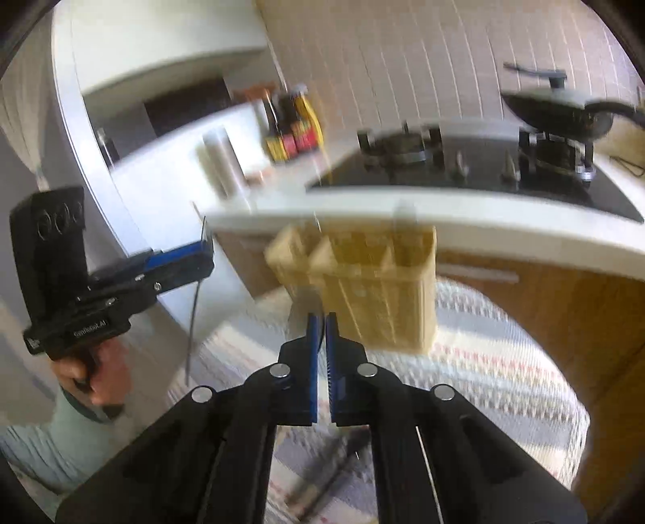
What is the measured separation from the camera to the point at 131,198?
47.8 centimetres

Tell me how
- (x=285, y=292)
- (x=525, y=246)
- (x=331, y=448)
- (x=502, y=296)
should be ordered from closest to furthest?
(x=331, y=448), (x=525, y=246), (x=502, y=296), (x=285, y=292)

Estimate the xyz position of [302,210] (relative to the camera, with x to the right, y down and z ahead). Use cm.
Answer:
(-3.6, -9.4, 44.3)

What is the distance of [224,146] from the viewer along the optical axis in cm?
57.9

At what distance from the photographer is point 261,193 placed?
0.61 m

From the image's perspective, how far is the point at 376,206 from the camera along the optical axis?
0.38 metres

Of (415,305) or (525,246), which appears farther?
(525,246)

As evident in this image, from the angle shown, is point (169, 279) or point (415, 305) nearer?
point (169, 279)

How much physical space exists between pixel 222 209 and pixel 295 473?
24.13 inches

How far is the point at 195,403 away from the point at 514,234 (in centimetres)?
35.7

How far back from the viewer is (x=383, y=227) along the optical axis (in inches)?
10.41

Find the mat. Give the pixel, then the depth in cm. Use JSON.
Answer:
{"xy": [504, 363], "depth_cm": 21.8}

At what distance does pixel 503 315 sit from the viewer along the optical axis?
26.4 cm

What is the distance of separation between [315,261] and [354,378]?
0.22m

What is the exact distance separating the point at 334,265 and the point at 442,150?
43.7 cm

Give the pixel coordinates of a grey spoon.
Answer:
(305, 302)

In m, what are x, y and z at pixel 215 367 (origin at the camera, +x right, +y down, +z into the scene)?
(-0.180, 0.178, 0.368)

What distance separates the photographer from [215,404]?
0.214 ft

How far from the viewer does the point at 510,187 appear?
30.7cm
